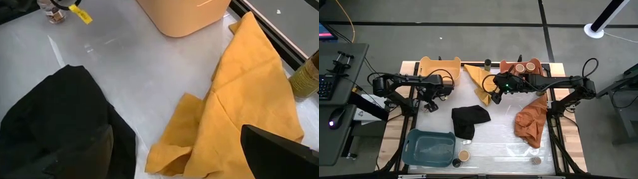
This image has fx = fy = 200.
- Distance from the jaw tips to the dark-lidded jar at (318,67) along the approach axis?
(a) 17.3 centimetres (b) 8.0 centimetres
- a
- What is the lateral distance, with direction, from the gripper tips to the dark-lidded jar at (318,67)?
(a) left 20.4 centimetres (b) right 20.4 centimetres
- b
